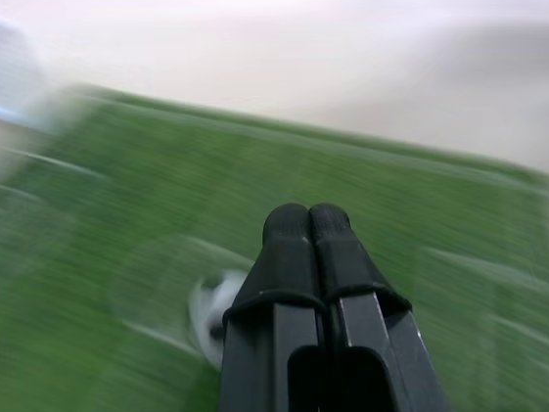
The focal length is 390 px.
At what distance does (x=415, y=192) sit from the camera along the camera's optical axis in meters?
0.157

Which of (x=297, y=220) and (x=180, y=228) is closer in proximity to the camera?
(x=297, y=220)

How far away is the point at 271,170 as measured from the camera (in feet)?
0.562

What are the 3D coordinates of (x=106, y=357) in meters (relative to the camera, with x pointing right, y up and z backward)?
(-0.051, -0.046, -0.116)

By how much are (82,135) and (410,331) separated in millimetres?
187

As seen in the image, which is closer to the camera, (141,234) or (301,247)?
(301,247)

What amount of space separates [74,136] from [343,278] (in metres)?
0.176

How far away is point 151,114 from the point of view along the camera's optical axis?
0.206 m

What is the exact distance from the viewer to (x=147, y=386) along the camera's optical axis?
0.357 feet

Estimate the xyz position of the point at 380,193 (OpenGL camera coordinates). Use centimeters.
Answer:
(4.3, 0.5, -15.7)

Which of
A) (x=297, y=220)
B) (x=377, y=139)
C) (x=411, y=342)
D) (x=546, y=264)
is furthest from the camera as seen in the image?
(x=377, y=139)

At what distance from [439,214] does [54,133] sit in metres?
0.186

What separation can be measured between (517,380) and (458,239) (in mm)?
50

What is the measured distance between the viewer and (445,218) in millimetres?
146

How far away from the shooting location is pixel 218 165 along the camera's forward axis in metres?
0.177

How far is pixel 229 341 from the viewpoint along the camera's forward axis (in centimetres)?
6.2

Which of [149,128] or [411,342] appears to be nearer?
[411,342]

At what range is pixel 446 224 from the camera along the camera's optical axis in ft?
0.472

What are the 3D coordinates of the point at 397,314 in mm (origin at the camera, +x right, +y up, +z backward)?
(21, -19, -66)

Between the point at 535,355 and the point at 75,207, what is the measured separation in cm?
17.6

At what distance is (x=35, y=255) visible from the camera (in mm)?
148

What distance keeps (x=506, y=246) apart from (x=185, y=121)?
15.6 cm

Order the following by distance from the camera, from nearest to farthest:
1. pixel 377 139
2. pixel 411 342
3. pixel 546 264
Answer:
1. pixel 411 342
2. pixel 546 264
3. pixel 377 139
